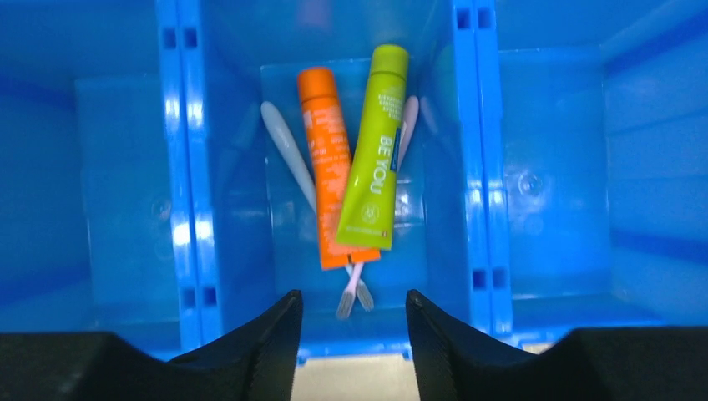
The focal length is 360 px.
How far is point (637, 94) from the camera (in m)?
0.259
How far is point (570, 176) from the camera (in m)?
0.296
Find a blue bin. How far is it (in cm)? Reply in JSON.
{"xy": [97, 275], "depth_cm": 29.7}
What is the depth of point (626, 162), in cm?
27.3
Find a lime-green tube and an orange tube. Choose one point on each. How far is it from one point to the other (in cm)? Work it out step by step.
Lime-green tube: pixel (365, 230), depth ≈ 26.7 cm
Orange tube: pixel (328, 144), depth ≈ 26.6 cm
Offset across the image ≈ 6.9 cm
Depth offset = 26.7 - 26.6 = 0.1 cm
Total distance = sqrt(offset across the image^2 + depth offset^2) = sqrt(6.9^2 + 0.1^2) = 6.9 cm
